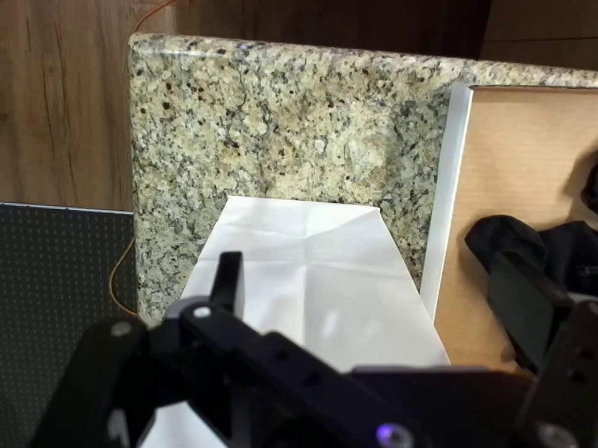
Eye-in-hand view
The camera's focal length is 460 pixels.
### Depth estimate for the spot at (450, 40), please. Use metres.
1.210 m

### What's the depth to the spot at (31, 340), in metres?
1.468 m

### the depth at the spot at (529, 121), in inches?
16.4 in

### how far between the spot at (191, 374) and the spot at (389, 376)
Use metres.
0.050 m

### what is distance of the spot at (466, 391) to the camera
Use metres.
0.091 m

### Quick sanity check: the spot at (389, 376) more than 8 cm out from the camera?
Yes

